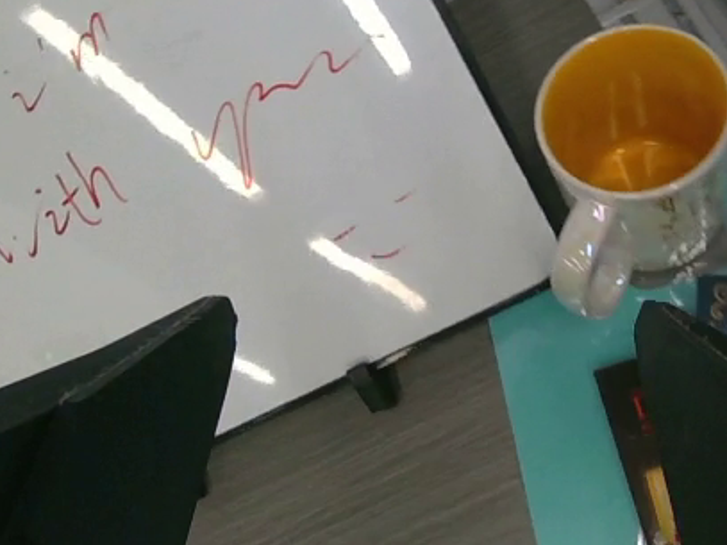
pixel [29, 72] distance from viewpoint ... 39.1 centimetres
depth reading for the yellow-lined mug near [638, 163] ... 39.3 centimetres
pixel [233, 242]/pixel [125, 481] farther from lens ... pixel [233, 242]
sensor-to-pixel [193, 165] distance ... 39.3 centimetres
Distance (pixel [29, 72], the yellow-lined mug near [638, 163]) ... 34.3 centimetres
